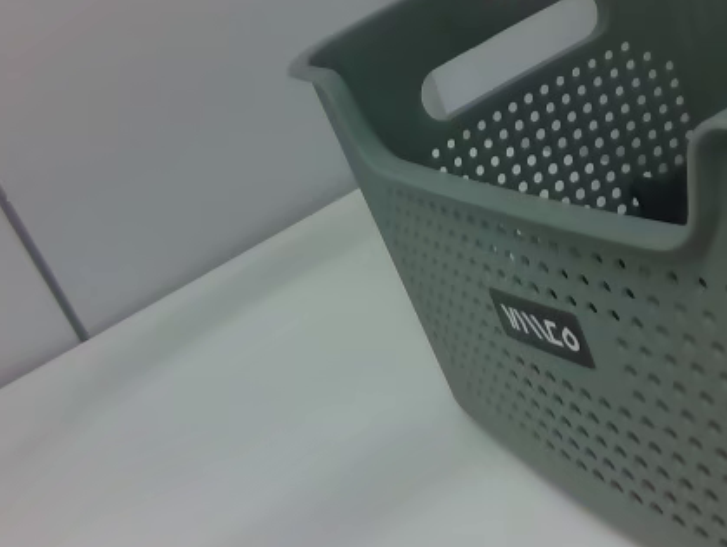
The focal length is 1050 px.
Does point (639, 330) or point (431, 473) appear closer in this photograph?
point (639, 330)

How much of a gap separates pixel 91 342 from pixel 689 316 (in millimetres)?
624

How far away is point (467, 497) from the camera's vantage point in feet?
1.56

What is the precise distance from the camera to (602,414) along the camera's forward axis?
365 millimetres

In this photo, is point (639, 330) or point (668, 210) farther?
point (668, 210)

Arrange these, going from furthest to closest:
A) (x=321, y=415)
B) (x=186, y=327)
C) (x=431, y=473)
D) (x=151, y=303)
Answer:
(x=151, y=303)
(x=186, y=327)
(x=321, y=415)
(x=431, y=473)

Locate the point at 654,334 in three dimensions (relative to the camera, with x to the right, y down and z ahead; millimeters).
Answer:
(85, 18, 309)

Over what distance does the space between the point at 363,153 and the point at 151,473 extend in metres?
0.28

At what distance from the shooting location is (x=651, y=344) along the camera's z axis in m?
0.31

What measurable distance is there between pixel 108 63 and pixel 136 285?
0.18 metres

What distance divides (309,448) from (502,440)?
12.4cm

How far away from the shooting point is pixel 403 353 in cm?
61.8

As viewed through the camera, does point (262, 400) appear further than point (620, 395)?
Yes

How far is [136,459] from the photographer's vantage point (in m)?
0.63

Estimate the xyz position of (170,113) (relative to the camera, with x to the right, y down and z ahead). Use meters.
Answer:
(-0.158, -0.131, 0.862)

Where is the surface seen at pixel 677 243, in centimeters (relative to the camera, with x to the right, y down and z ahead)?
(8.0, -0.7, 26.9)

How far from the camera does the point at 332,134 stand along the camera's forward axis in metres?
0.92

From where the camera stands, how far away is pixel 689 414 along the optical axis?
31.7 centimetres

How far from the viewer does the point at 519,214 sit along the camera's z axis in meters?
0.33

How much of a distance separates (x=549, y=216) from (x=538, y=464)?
17.4cm

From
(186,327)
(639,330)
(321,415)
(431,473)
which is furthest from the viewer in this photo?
(186,327)

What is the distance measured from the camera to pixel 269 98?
0.89m

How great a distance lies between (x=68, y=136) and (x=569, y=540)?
1.834 ft
